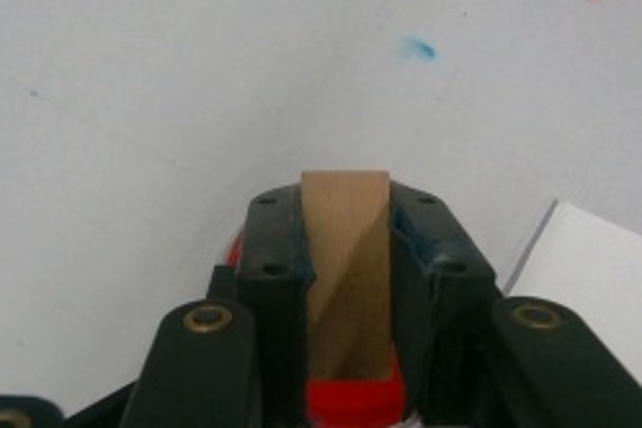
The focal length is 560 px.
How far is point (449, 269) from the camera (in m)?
0.08
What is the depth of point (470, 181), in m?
0.18
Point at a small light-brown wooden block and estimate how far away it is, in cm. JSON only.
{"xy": [344, 197], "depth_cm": 10.0}
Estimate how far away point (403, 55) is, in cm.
18.8
